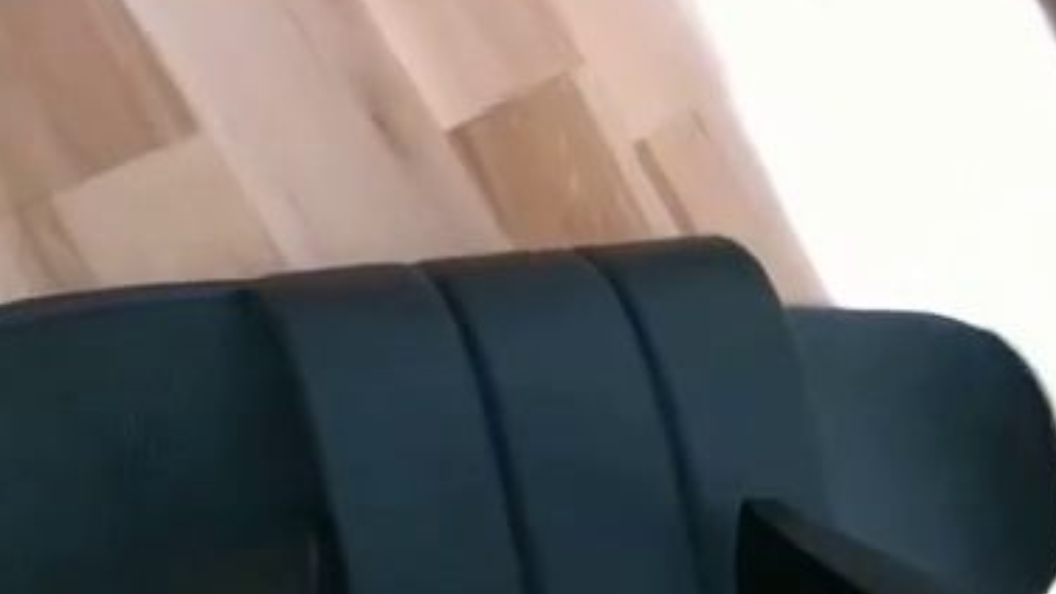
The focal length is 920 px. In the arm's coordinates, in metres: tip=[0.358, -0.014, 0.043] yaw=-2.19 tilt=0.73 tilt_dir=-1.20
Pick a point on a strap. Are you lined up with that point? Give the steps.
Strap: at (525, 519)
Spot straight below the gripper: (534, 537)
Gap right in the image: about -0.001 m
Gap up in the image: about 0.002 m
Image right, in the arm's axes = (cos(yaw), sin(yaw)) = (cos(-2.19), sin(-2.19)) = (-0.580, -0.814)
Image up, in the arm's axes = (-sin(yaw), cos(yaw)) = (0.814, -0.580)
Move = gap right * image right + gap up * image up = -0.001 * (-0.580, -0.814) + 0.002 * (0.814, -0.580) = (0.002, 0.000) m
Goal = tip + move = (0.358, -0.014) + (0.002, 0.000) = (0.360, -0.014) m
Length of the move = sqrt(0.002^2 + 0.000^2) = 0.002 m
Lined up (within 0.02 m)? 0.002 < 0.02, so yes
